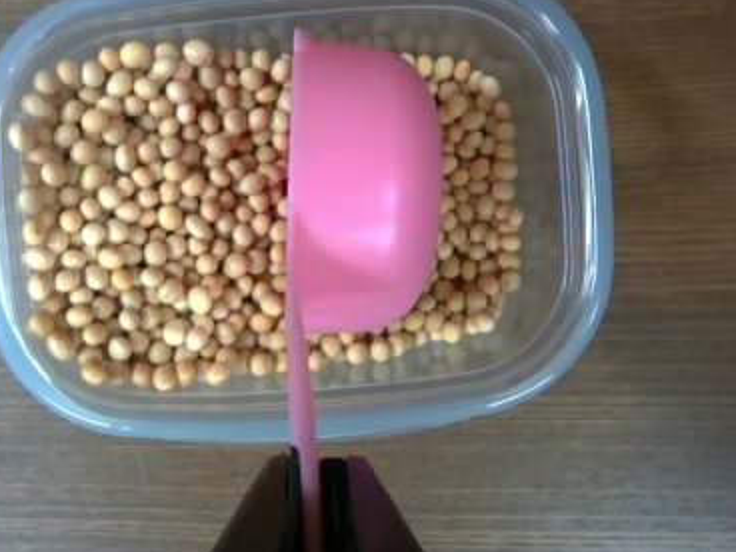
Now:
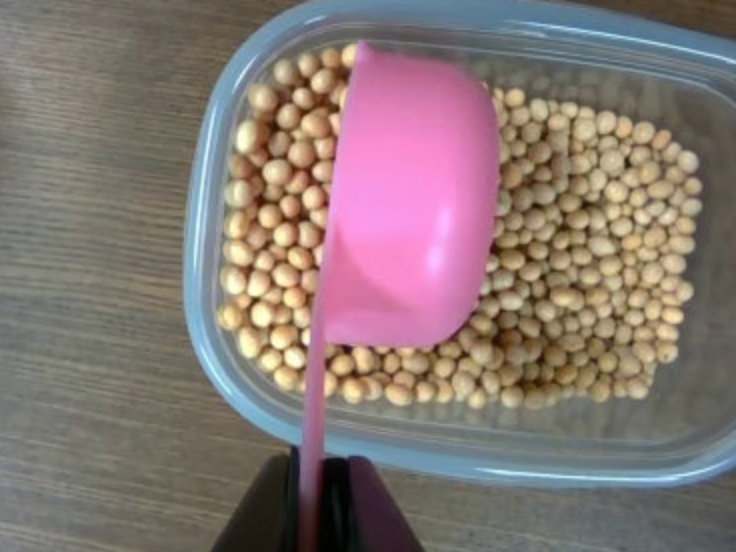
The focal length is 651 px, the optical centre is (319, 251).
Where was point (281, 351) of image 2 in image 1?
[98, 346]
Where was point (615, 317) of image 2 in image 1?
[458, 255]
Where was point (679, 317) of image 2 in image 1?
[516, 243]
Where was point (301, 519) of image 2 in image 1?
on the gripper
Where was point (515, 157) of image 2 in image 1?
hidden
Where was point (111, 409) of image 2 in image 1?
[10, 438]
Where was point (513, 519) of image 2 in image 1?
[421, 475]
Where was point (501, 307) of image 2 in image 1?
hidden
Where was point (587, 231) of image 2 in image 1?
hidden
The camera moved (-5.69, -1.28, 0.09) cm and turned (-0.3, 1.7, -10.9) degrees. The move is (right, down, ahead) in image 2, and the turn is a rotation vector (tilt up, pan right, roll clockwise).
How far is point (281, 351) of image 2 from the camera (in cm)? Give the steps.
In image 1: (98, 346)
Lens distortion: small
With the camera's turn undone = (98, 346) rotated by (0.3, -1.7, 10.9) degrees = (63, 298)
Parallax in x = 63 - 281 = -218 px
Pixels from centre = 63 - 319 = -256 px
Depth = (focal length · move right - pixels from centre · move ahead) / parallax = (651 · (-5.69) - (-256) · 0.09) / (-218) = (-3704.19 - (-23.04)) / (-218) = -3681.15 / (-218) = 16.9 cm
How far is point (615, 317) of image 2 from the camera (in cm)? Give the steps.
In image 1: (458, 255)
Lens distortion: small
With the camera's turn undone = (458, 255) rotated by (0.3, -1.7, 10.9) degrees = (435, 276)
Parallax in x = 435 - 615 = -180 px
Pixels from centre = 435 - 319 = 116 px
Depth = (focal length · move right - pixels from centre · move ahead) / parallax = (651 · (-5.69) - 116 · 0.09) / (-180) = (-3704.19 - 10.44) / (-180) = -3714.63 / (-180) = 20.6 cm
